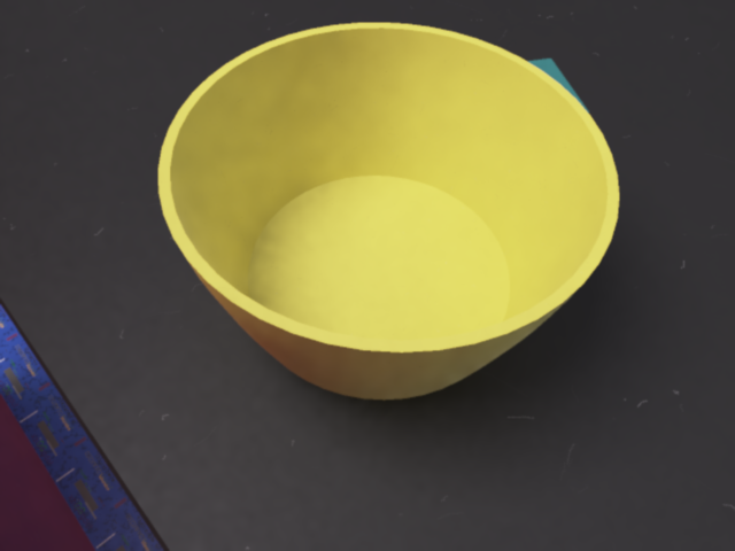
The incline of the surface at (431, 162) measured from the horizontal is 74°.
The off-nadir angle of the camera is 35°.
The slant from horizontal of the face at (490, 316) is 0°.
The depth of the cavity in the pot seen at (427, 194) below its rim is 3.4 inches.
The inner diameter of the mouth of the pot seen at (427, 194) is 7.2 inches.
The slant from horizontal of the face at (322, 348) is 83°.
